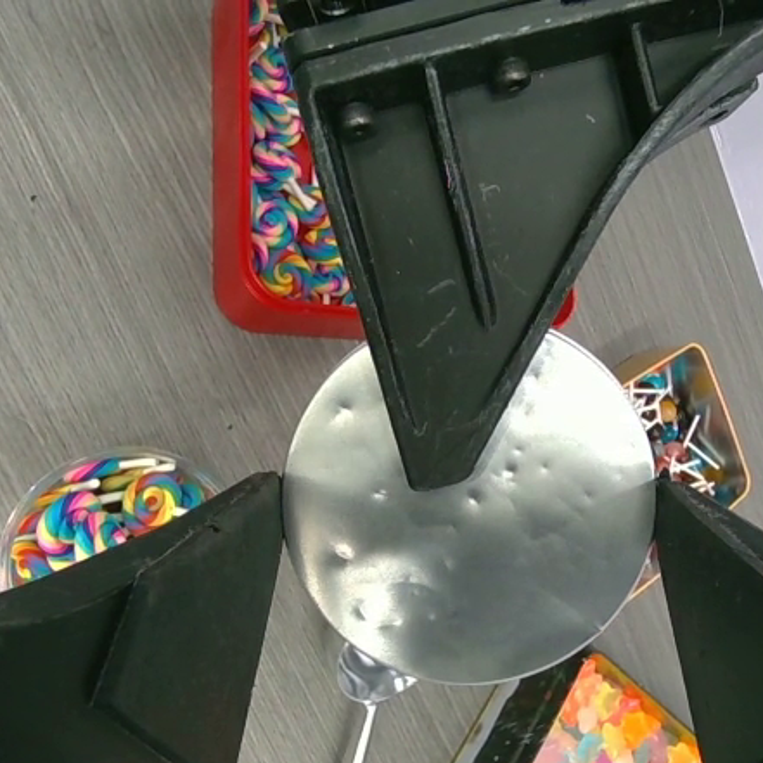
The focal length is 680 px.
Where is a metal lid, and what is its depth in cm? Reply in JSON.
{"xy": [478, 580], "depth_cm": 14.6}
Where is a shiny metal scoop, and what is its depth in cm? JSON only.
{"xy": [367, 682], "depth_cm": 32.8}
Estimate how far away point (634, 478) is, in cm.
14.5
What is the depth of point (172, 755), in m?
0.09
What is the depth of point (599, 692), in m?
0.41
